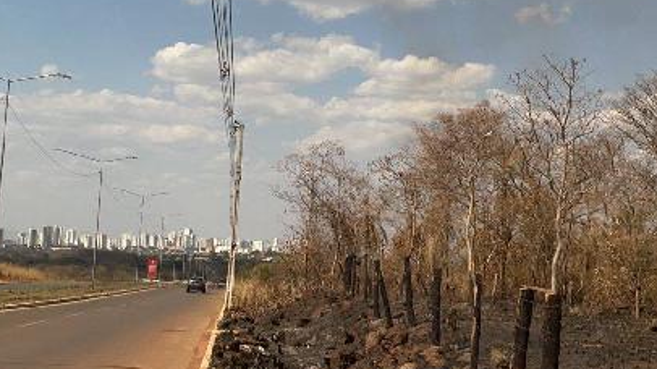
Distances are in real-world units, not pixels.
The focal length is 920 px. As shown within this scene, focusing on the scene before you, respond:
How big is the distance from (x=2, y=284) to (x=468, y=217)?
4503cm

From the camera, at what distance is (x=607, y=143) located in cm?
3226

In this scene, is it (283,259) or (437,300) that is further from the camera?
(283,259)

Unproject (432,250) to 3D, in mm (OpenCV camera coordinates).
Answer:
(3386, 2129, 29819)

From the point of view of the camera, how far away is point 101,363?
17307 millimetres

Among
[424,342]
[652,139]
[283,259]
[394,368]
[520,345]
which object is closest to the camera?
[520,345]

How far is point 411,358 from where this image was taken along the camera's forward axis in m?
14.5

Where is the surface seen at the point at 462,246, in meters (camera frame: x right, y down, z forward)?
(5.19, 2.42, 35.72)

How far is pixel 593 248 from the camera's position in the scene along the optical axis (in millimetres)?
27351

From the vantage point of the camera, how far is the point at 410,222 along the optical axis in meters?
38.5

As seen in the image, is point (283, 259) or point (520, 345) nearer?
point (520, 345)

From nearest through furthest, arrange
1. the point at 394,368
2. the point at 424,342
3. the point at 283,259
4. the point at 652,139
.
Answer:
the point at 394,368, the point at 424,342, the point at 652,139, the point at 283,259

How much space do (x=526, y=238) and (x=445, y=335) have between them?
14469mm

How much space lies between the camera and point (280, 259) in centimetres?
4736

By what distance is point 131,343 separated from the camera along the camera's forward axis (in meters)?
21.9

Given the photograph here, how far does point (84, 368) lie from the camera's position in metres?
16.3

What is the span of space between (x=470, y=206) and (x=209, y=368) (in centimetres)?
2028

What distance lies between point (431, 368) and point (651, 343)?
4.40 meters

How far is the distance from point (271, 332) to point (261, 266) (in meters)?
31.8

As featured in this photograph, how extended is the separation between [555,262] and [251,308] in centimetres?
2037

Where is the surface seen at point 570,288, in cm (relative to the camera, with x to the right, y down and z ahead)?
(710, 307, 2696)

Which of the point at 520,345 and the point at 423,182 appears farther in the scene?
the point at 423,182

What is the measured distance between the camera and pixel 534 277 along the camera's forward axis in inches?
1142
